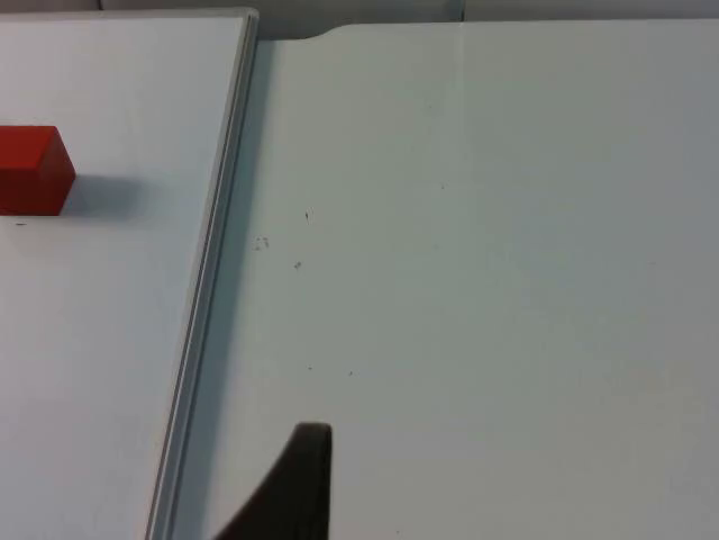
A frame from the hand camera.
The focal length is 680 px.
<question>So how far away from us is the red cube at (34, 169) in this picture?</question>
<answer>50.2cm.</answer>
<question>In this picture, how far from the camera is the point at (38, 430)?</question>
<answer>42.4cm.</answer>
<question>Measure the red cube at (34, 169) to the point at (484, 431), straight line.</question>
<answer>36.7cm.</answer>
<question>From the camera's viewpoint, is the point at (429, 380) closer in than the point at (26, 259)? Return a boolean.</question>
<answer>True</answer>
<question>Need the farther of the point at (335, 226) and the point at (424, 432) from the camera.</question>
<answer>The point at (335, 226).</answer>
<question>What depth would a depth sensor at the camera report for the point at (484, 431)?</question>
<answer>42.2cm.</answer>
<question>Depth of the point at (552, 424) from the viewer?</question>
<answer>42.4cm.</answer>
